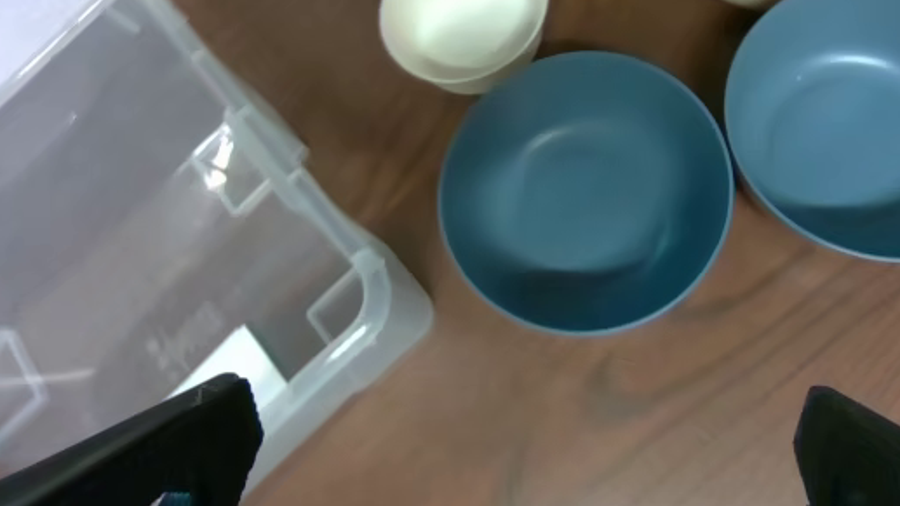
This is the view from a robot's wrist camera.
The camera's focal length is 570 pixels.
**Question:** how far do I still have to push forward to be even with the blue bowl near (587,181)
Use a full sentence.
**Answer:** The forward distance from the fingertips along the gripper's axis to the blue bowl near (587,181) is 29 cm.

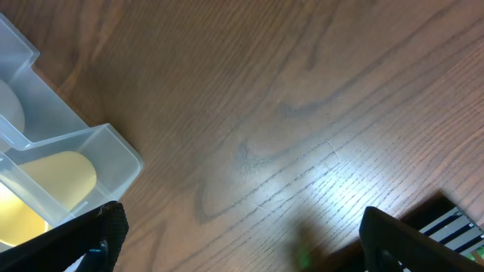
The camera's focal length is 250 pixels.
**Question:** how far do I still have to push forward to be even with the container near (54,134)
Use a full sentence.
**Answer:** The forward distance from the fingertips along the gripper's axis to the container near (54,134) is 20 cm.

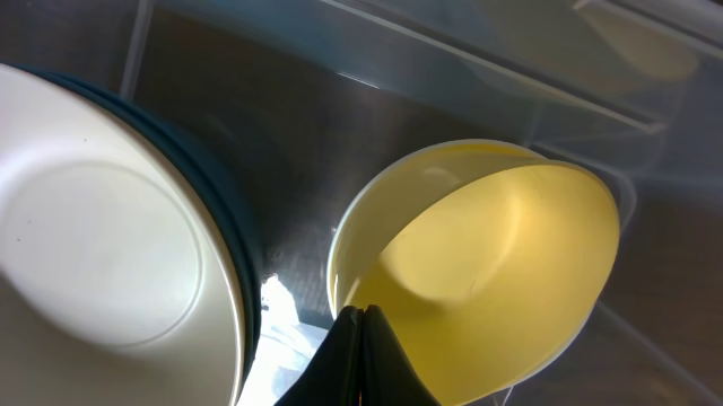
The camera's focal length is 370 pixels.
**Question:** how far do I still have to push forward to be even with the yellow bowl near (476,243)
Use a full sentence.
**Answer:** The forward distance from the fingertips along the gripper's axis to the yellow bowl near (476,243) is 8 cm.

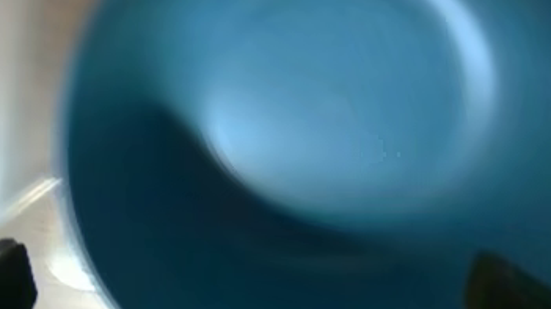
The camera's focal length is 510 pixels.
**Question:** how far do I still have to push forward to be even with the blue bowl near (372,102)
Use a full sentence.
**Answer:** The forward distance from the fingertips along the gripper's axis to the blue bowl near (372,102) is 11 cm.

